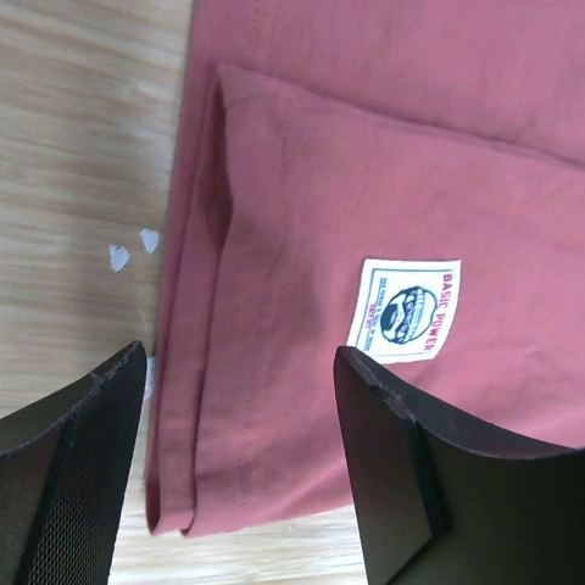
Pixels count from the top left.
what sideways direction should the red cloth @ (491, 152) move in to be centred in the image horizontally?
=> Left.
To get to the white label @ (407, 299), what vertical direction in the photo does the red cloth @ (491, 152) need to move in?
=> Down.
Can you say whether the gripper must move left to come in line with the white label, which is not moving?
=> No.
